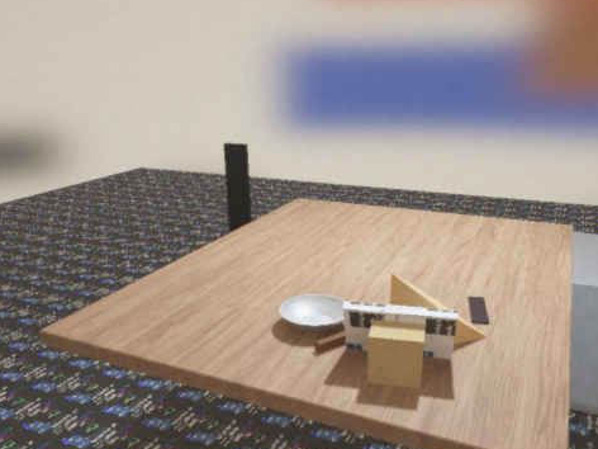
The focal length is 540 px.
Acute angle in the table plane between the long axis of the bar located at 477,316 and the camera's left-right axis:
77 degrees
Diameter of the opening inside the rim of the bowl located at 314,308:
12 cm
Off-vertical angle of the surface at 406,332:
90 degrees
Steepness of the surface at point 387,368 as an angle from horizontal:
90 degrees
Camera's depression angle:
16 degrees
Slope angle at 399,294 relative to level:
90 degrees
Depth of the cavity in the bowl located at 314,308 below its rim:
3 cm
